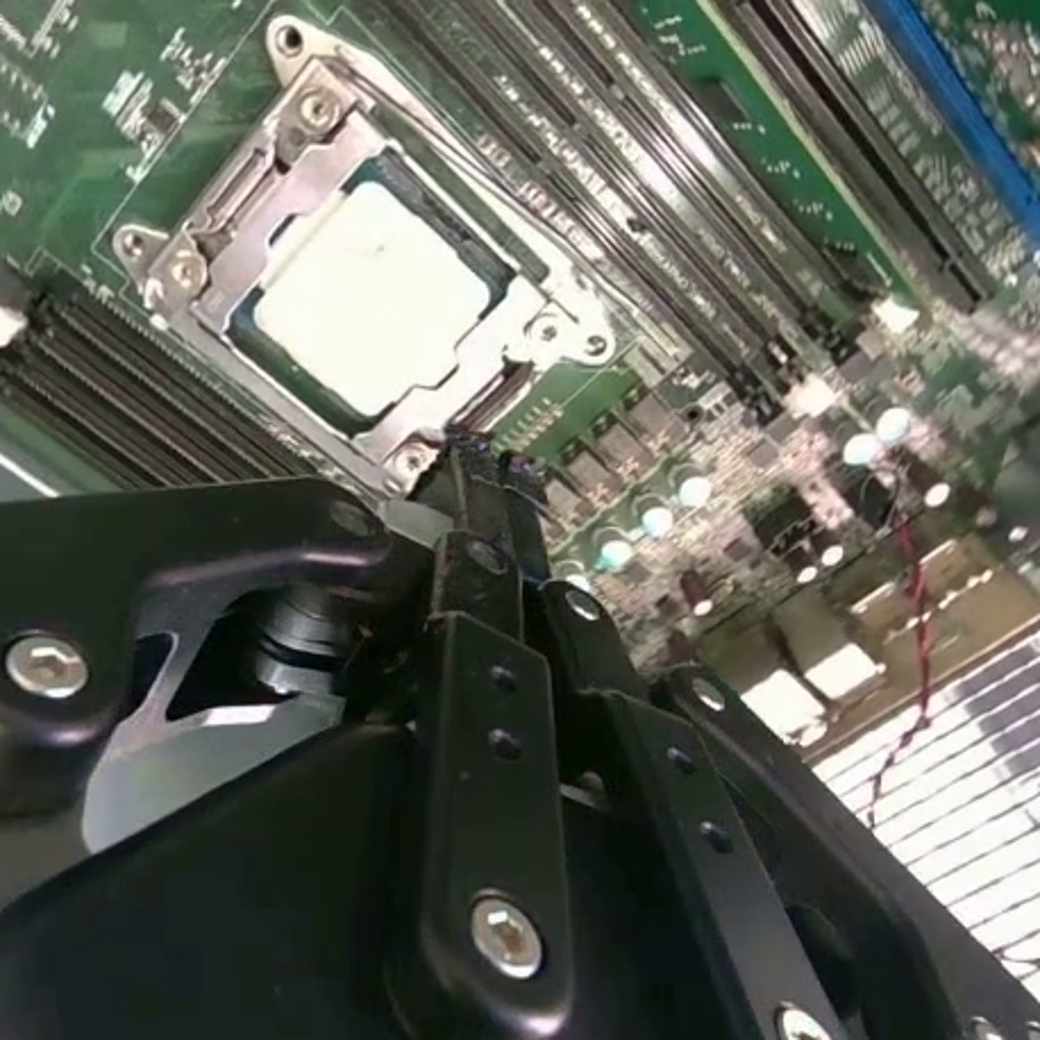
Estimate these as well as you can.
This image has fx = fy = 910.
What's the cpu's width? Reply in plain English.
The width across the cpu works out to 1.7 inches.
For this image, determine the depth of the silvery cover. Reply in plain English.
Looking through the camera, the silvery cover is about 7.8 inches away.
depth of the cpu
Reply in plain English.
Judging by eye, the cpu is 7.9 inches from the camera.
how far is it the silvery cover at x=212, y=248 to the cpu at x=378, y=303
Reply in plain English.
Between the silvery cover and the cpu, the distance is 1.5 inches.
